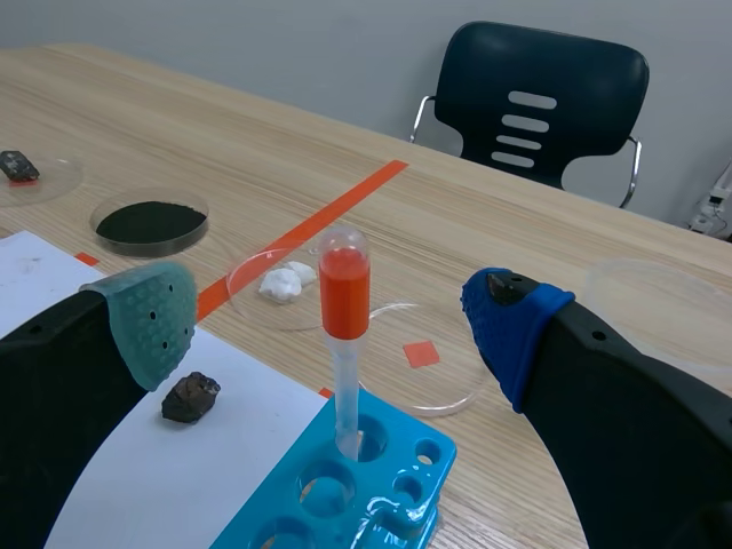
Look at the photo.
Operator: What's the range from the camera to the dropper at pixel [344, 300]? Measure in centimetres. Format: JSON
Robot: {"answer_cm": 10.4}
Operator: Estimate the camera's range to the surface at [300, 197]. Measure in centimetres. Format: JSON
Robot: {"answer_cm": 43.8}
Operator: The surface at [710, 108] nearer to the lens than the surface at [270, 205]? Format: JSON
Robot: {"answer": false}
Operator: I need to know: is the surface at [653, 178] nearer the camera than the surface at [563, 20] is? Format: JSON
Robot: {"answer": false}
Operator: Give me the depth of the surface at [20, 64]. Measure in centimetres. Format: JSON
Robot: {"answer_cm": 64.9}
